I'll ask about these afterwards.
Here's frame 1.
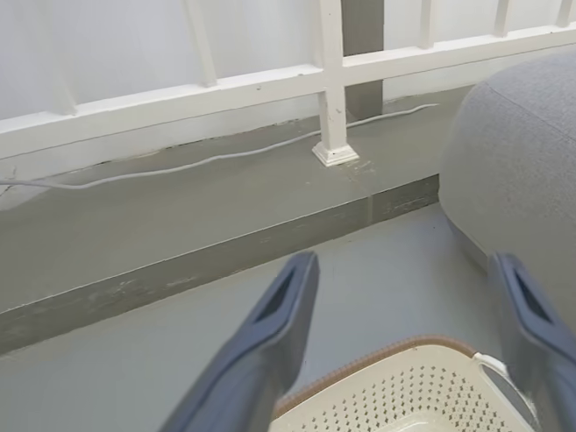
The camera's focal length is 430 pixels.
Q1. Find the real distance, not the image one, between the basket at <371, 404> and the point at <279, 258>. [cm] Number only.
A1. 34.7

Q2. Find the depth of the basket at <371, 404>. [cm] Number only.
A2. 47.7

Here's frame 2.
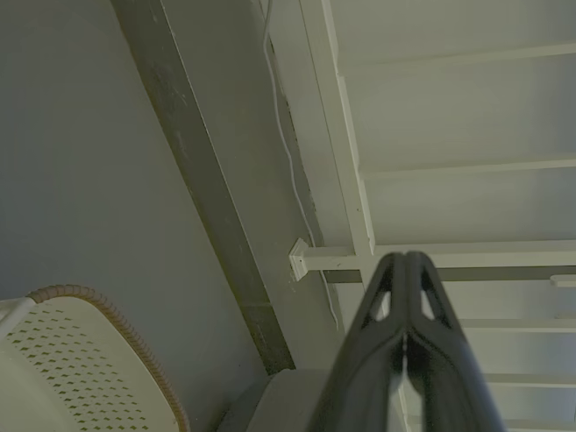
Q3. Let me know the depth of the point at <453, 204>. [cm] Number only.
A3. 104.2

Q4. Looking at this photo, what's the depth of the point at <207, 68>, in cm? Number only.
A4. 73.2

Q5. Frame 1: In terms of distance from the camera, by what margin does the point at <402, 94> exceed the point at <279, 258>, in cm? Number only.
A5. 30.9

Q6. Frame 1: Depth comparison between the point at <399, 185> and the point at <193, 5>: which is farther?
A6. point at <399, 185>

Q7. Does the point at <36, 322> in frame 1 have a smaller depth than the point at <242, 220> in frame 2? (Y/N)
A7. Y

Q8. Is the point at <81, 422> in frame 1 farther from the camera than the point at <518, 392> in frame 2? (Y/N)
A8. N

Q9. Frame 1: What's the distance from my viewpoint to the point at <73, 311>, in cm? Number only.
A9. 69.2

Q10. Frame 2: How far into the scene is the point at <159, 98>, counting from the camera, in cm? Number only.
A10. 71.2

